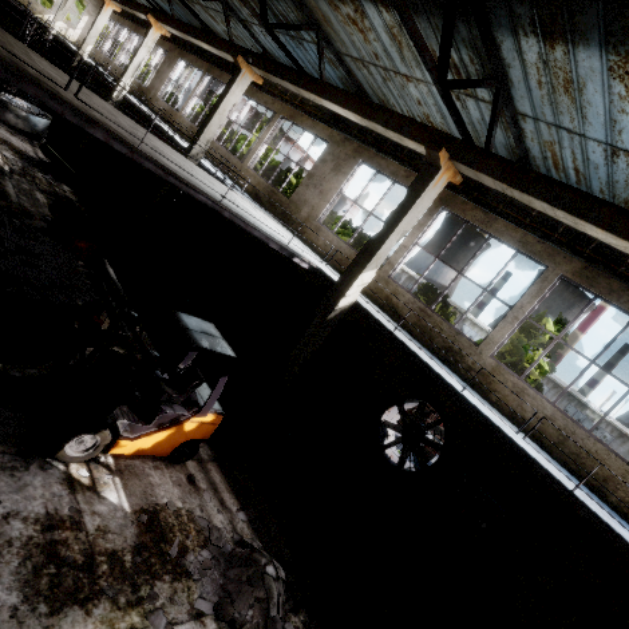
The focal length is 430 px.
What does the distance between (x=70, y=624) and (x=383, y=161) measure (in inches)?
564

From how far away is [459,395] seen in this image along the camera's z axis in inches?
329

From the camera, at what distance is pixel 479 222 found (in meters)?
12.0

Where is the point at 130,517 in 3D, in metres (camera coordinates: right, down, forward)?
(-2.66, 2.96, 6.14)

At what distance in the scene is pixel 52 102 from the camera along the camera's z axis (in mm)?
6886

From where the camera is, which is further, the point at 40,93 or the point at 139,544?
the point at 40,93

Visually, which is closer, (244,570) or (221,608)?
(221,608)

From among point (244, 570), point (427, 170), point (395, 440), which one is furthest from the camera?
point (395, 440)

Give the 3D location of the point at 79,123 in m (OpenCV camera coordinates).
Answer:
(-3.69, -2.97, 7.21)

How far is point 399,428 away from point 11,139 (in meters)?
19.2

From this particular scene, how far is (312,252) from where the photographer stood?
15.2 m

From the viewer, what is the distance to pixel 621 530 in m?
6.64

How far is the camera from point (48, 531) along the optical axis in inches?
206

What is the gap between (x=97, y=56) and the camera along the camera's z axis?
36816mm

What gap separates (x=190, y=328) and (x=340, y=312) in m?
4.32

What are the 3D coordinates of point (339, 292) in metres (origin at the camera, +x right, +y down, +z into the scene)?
(0.62, -0.49, 10.31)

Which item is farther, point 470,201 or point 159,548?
point 470,201

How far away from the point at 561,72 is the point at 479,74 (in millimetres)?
2230

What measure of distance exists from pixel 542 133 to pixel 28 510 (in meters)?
11.7

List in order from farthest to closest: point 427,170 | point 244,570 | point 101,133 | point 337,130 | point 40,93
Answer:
point 337,130 > point 427,170 > point 101,133 > point 40,93 > point 244,570

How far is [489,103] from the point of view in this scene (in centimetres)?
1029

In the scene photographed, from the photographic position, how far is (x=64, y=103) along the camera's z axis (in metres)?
6.88

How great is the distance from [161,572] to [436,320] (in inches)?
352
